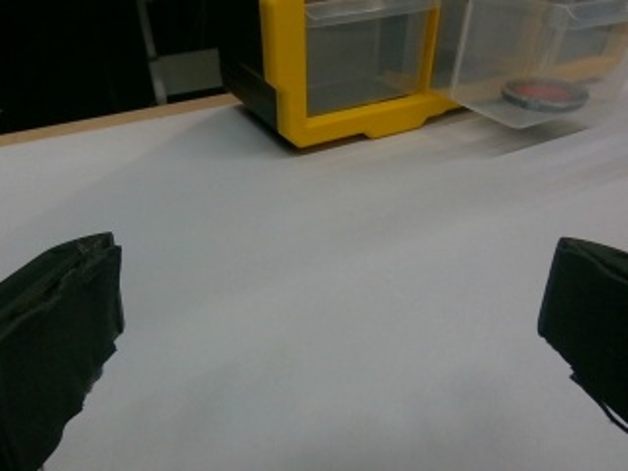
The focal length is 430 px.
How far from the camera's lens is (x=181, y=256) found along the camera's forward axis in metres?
0.233

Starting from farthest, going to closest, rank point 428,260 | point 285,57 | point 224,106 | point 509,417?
1. point 224,106
2. point 285,57
3. point 428,260
4. point 509,417

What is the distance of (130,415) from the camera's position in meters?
0.156

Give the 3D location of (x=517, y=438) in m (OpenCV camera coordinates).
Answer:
(0.071, 0.071, 0.152)

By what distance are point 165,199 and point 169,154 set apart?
0.071 metres

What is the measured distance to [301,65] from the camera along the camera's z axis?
293 mm

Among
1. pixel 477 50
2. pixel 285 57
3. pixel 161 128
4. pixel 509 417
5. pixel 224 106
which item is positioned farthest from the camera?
pixel 224 106

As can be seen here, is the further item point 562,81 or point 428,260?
point 562,81

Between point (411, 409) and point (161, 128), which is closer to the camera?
point (411, 409)

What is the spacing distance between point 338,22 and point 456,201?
0.475 feet

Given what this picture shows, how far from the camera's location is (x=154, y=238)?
24.7 cm

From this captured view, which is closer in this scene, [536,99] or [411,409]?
[411,409]

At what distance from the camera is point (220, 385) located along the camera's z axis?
16.7 centimetres

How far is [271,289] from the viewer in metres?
0.212

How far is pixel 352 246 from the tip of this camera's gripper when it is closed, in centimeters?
12.8

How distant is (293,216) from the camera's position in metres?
0.264

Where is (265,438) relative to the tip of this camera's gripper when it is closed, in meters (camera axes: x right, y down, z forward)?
(-0.020, 0.064, 0.036)

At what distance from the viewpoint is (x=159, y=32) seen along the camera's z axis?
1.446 meters

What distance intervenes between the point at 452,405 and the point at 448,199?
15.1 cm

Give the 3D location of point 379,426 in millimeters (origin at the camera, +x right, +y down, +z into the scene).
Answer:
(23, 69, 154)

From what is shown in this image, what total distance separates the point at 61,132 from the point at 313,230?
28.9cm

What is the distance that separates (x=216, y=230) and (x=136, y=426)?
0.125 meters

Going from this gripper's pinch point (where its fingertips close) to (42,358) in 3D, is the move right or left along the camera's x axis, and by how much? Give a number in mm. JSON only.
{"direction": "left", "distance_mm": 46}

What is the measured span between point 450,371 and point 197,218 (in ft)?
0.555

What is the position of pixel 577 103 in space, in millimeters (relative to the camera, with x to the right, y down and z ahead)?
(198, -100, 329)

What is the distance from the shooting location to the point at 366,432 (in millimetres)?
152

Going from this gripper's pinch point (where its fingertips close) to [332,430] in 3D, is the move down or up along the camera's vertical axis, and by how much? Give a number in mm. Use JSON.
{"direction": "down", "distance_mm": 63}
